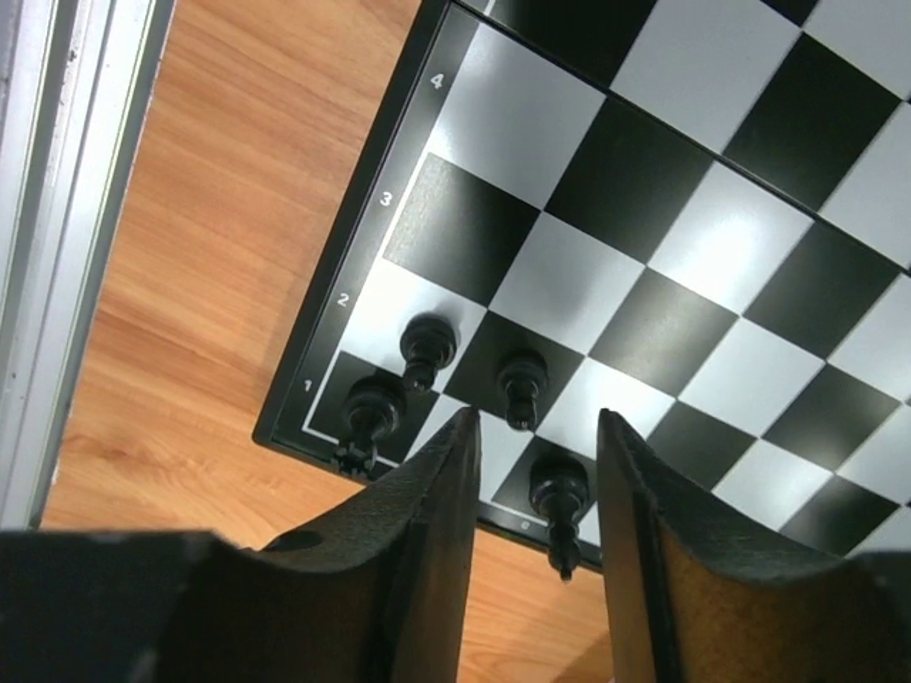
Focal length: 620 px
[request] If the board seen at <777, 202> were knocked straight sideways toward the farther of the photo's left and right edges, which edge would it head for, left or right?
[reply] Left
[request] Viewed in portrait after an anticlockwise quarter-turn, does the board seen at <777, 202> lie toward the top or bottom?
[reply] Top
